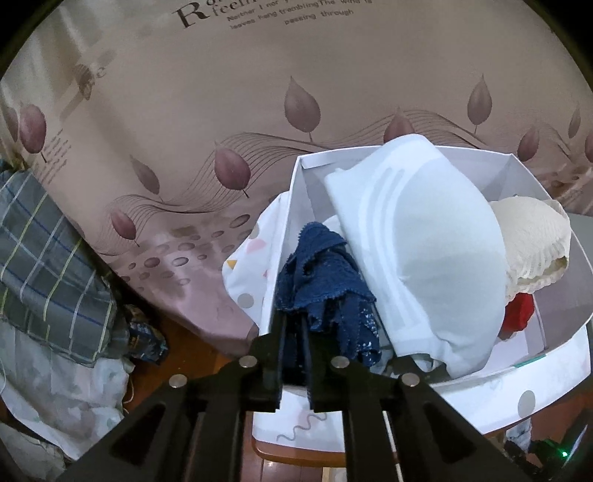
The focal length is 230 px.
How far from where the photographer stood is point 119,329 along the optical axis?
1.826ft

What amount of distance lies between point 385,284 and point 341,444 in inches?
6.00

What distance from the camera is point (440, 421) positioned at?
4.5 centimetres

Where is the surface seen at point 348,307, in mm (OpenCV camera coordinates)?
(26, 24, 101)

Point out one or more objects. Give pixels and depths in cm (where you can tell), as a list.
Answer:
- red scrap [519,315]
- pale blue garment [426,252]: 12.0 cm

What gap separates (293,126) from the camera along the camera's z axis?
0.312 meters

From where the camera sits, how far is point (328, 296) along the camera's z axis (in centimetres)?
10.1

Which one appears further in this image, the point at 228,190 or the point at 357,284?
the point at 228,190

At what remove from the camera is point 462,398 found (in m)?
0.137

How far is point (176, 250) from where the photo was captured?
46.2cm

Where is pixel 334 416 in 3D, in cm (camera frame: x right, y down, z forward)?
(3.8, 14.6, 16.6)

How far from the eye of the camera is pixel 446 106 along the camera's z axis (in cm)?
23.0

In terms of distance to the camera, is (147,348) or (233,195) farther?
(147,348)

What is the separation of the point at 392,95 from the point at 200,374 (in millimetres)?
931

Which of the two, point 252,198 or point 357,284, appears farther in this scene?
point 252,198

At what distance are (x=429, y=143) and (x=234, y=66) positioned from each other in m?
0.265

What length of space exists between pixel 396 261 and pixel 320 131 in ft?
0.891

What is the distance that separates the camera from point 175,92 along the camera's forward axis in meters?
0.236
